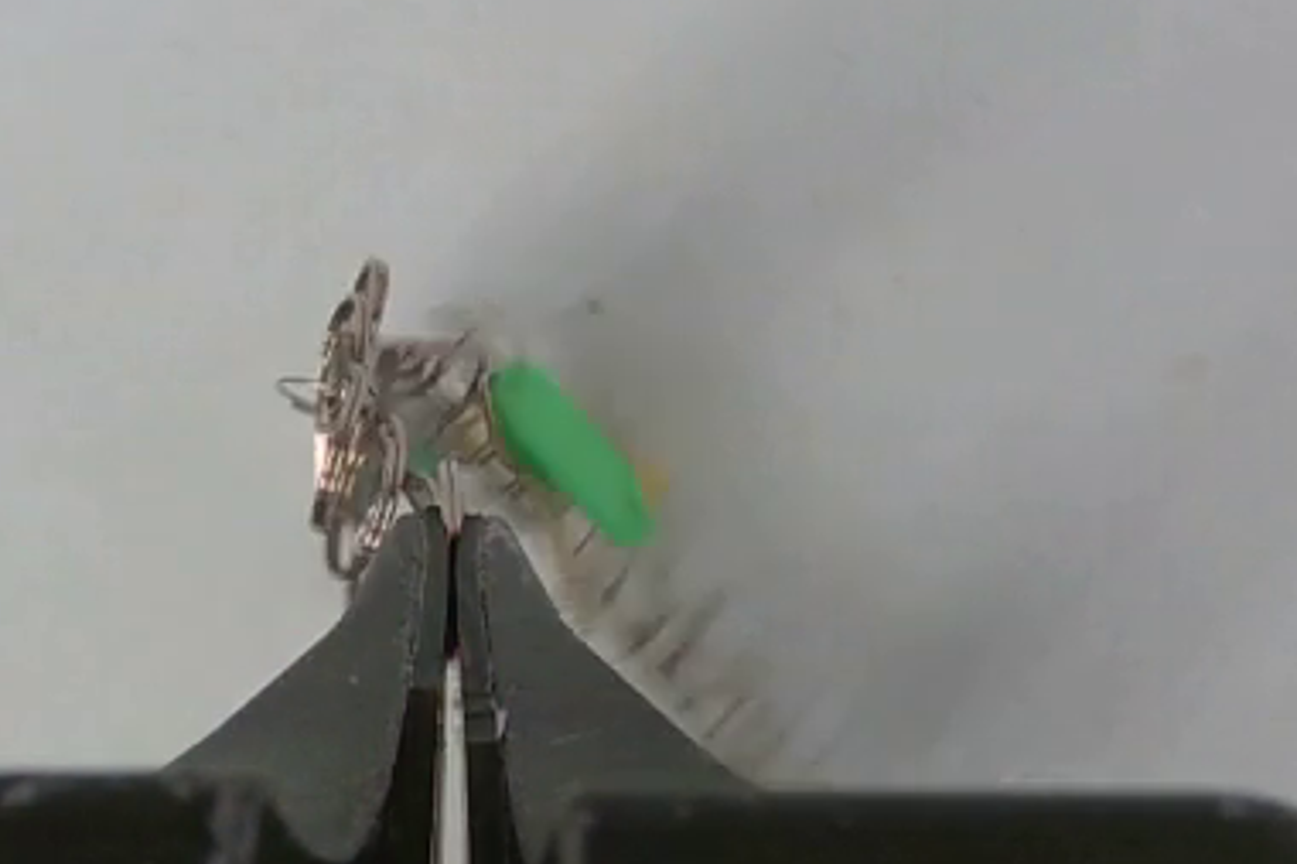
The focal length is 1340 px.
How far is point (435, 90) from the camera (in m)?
0.358
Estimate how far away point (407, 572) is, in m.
0.122
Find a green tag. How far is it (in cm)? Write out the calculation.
Position in the image: (554, 435)
Edges: (492, 374), (648, 542)
Span in pixels = √((648 - 492)² + (542 - 374)²) = 229 px
True span ≈ 5.4 cm
Distance from the camera = focal length × true span / span in pixels = 1340 × 5.4 / 229 = 31.6 cm
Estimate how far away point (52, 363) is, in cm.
35.6
